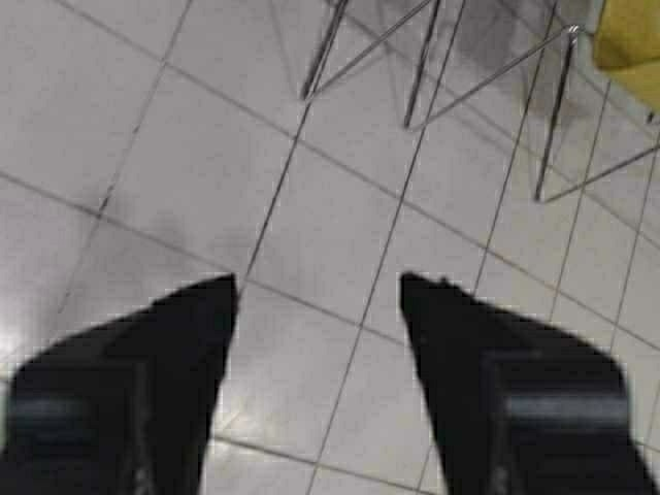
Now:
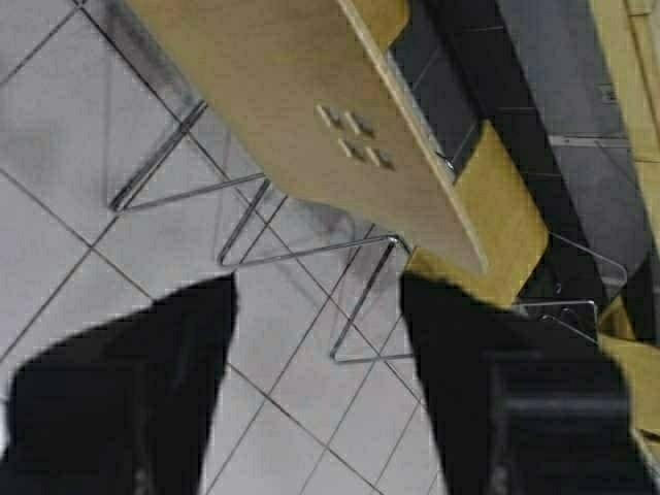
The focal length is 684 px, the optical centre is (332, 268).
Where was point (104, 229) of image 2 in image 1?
[302, 118]
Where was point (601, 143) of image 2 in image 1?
out of view
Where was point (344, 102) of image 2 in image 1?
out of view
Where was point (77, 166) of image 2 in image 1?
[263, 68]
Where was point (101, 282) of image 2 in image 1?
[311, 168]
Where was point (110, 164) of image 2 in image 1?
[288, 59]
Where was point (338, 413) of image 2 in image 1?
[559, 255]
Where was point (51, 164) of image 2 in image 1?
[241, 71]
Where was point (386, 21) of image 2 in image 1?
out of view
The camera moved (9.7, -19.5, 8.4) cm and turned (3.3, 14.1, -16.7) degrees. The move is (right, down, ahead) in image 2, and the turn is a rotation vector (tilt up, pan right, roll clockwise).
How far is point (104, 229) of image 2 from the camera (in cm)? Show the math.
Same point in image 1: (302, 118)
Lens distortion: small
Without the rotation = (302, 118) rotated by (-3.3, -14.1, 16.7) degrees = (172, 127)
Shift in y = 127 - 229 = -102 px
Pixels from centre = 127 - 268 = -141 px
Depth = (focal length * move down - pixels from centre * move ahead) / shift = (684 * (-19.5) - (-141) * 8.4) / (-102) = (-13338 - (-1184.4)) / (-102) = -12153.6 / (-102) = 119.2 cm
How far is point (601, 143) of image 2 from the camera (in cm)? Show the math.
Same point in image 1: out of view, so can't triangulate
Depth by eye: about 177.0 cm
